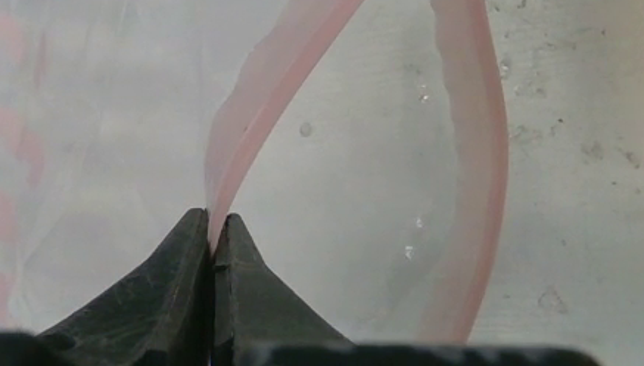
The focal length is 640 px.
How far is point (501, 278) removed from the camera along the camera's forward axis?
322 mm

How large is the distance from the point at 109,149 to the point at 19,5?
0.329 ft

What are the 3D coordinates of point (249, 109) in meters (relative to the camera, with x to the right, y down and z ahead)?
(-0.039, -0.038, 0.334)

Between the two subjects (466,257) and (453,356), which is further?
(466,257)

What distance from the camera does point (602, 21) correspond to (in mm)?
312

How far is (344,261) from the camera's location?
0.332 metres

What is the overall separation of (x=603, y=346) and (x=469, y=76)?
140mm

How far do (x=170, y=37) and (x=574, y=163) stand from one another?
21.2cm

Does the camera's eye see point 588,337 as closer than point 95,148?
Yes

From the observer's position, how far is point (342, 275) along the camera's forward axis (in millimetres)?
332

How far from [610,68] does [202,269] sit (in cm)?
26.2

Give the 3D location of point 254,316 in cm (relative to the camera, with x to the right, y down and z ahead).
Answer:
(-0.9, 1.8, 8.5)

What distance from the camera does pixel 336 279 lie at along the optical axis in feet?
1.090

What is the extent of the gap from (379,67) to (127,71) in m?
0.137

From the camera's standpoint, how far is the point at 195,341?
0.100 meters

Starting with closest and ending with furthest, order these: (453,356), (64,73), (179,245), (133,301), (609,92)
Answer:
(453,356)
(133,301)
(179,245)
(609,92)
(64,73)

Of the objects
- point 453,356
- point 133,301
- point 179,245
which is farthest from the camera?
point 179,245

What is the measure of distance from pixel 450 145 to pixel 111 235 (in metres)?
0.188

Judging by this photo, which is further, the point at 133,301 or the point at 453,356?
the point at 133,301

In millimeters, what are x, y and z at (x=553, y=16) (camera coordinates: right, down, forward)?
(109, -79, 315)

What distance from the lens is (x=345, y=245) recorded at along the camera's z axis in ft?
1.086

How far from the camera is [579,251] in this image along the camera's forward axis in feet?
1.039

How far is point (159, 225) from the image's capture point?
13.53 inches
